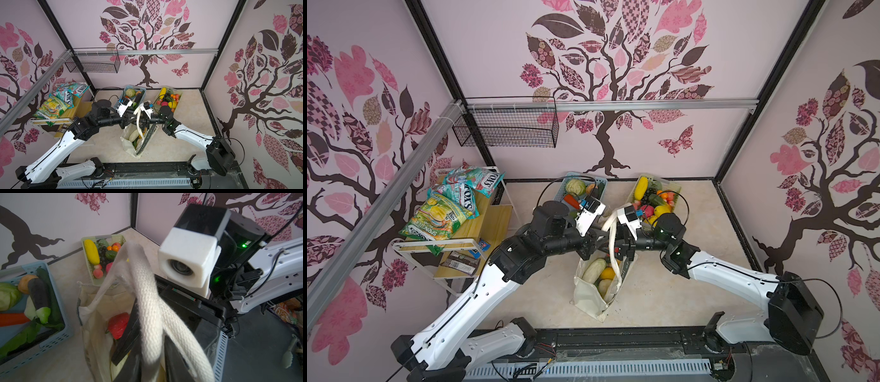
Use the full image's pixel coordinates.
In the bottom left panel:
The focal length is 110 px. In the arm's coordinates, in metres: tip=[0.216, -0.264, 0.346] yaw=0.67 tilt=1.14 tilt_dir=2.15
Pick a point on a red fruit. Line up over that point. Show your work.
Red fruit: at (118, 324)
Spot straight below the gripper: (133, 364)
Offset right in the picture ≈ -0.060 m
Offset up in the picture ≈ 0.093 m
Picture right, in the arm's axes = (cos(yaw), sin(yaw)) = (cos(0.67), sin(0.67)) = (0.784, 0.621)
Picture up, in the arm's axes = (-sin(yaw), cos(yaw)) = (-0.621, 0.784)
Move = offset right * picture right + offset up * picture up = -0.060 * (0.784, 0.621) + 0.093 * (-0.621, 0.784) = (-0.105, 0.036) m
New position = tip + move = (0.216, -0.264) + (-0.105, 0.036) = (0.111, -0.228) m
Length of the move = sqrt((-0.105)^2 + 0.036^2) = 0.111 m
Lined up already (within 0.02 m)? 0.111 >= 0.02, so no
